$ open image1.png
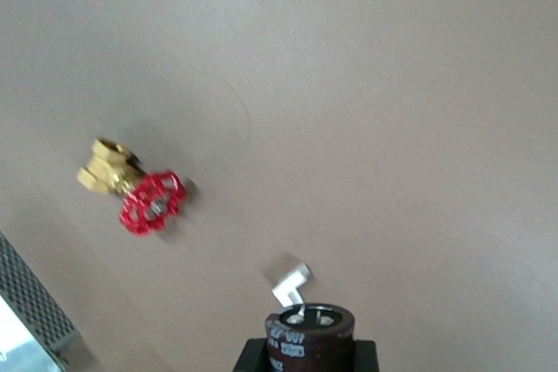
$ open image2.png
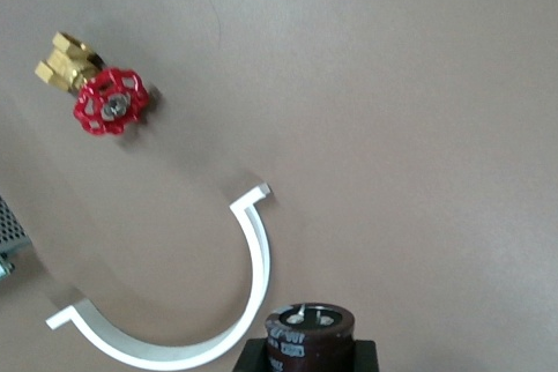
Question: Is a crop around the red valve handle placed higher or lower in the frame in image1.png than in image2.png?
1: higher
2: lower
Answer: 2

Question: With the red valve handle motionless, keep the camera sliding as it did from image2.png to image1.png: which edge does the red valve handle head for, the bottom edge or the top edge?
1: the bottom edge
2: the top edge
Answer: 1

